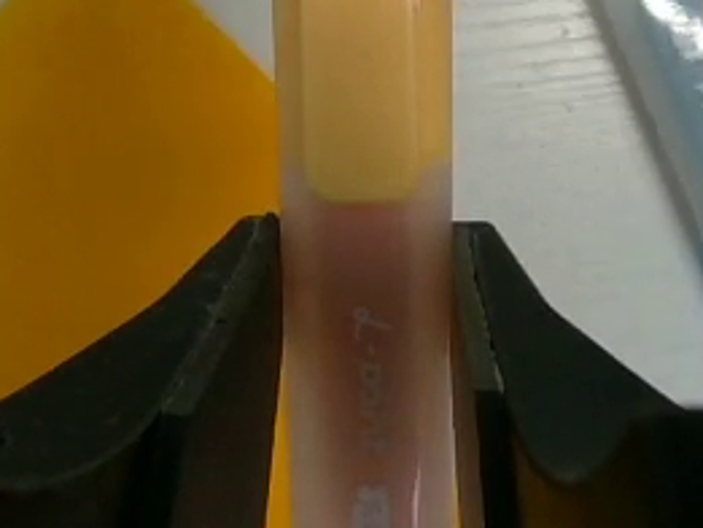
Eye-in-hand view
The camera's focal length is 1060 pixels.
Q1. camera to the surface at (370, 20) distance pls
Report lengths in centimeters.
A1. About 12.9 centimeters

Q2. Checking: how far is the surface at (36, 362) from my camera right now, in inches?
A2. About 9.3 inches

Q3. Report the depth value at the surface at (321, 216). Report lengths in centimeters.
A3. About 13.8 centimeters

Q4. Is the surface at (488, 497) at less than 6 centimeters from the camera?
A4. No

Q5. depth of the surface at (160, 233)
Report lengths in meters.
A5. About 0.231 meters

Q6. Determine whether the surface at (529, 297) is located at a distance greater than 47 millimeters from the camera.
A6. Yes

